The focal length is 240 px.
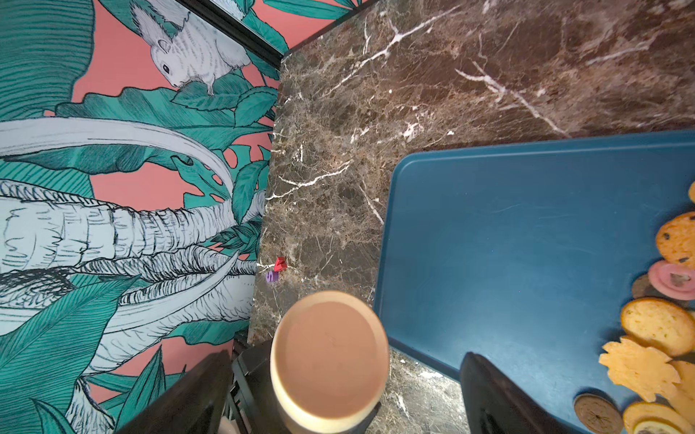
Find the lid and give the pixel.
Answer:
[329,356]

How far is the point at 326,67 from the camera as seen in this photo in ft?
1.713

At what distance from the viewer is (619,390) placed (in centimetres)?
21.7

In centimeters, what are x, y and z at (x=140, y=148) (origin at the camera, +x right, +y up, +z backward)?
(-40.8, 14.0, -48.6)

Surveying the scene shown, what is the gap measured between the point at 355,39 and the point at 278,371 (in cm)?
53.6

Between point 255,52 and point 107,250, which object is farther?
point 255,52

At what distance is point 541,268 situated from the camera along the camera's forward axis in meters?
0.260

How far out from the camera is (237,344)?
25.32 inches

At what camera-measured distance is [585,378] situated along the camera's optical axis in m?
0.232

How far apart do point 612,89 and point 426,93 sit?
0.199m

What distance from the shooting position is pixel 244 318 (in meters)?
0.676

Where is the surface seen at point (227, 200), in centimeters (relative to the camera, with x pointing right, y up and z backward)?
(-29.7, 5.4, -62.0)

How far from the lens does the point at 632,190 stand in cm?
22.3

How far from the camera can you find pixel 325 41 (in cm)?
53.4

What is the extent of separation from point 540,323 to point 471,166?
182 millimetres

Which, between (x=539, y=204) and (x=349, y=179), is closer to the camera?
(x=539, y=204)

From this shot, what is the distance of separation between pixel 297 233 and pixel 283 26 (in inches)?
18.18

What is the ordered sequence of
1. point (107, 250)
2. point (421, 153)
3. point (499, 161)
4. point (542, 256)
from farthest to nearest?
point (107, 250)
point (421, 153)
point (499, 161)
point (542, 256)
